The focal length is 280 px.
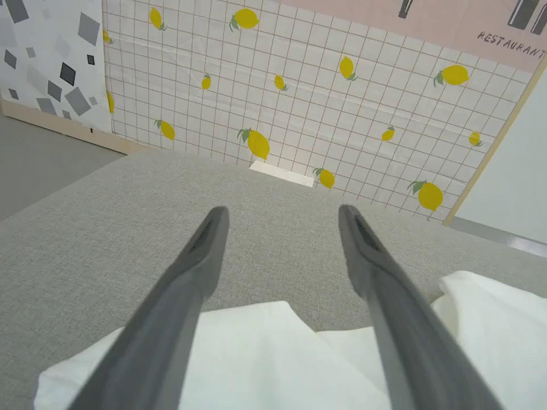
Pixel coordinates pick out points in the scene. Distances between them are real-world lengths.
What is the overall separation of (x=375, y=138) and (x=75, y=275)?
0.812 metres

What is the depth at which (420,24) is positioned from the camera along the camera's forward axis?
2.215 feet

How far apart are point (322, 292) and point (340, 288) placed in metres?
0.020

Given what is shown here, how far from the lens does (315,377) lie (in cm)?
18.8

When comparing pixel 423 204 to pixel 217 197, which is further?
pixel 423 204

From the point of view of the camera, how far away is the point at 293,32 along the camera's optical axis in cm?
74.5

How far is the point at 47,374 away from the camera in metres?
0.162

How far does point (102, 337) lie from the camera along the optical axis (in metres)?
0.191

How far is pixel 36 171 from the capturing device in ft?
2.929

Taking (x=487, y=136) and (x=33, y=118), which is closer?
(x=487, y=136)

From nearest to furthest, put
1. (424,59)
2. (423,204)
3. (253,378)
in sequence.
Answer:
(253,378) → (424,59) → (423,204)

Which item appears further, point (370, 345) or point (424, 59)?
point (424, 59)

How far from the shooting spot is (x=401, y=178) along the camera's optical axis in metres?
0.879

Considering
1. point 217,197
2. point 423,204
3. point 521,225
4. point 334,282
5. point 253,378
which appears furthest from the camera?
point 521,225

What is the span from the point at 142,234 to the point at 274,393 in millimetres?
187

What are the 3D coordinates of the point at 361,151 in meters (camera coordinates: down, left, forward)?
(-0.168, -0.271, 0.867)

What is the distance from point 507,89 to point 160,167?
86.0 centimetres

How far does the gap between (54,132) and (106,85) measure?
37.7 cm

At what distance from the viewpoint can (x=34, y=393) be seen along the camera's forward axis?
158 mm

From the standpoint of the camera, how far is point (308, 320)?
0.232m

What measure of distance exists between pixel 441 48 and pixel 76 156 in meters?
1.213

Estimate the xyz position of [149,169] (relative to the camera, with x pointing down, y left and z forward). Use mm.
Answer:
(-51, 175, 392)

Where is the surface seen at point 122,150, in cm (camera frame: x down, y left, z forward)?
(-20.8, 57.3, 104.9)
